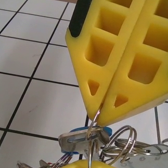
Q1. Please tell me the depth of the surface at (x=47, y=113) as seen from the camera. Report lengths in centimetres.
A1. 28.8 cm

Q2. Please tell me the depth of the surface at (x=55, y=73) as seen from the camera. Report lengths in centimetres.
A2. 34.7 cm

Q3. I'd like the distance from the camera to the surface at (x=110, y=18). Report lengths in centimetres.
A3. 8.4 cm

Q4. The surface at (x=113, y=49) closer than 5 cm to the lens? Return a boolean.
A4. false

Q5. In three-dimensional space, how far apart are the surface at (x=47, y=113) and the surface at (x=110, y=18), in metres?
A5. 0.224 m

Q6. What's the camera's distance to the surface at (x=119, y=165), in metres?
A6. 0.103 m

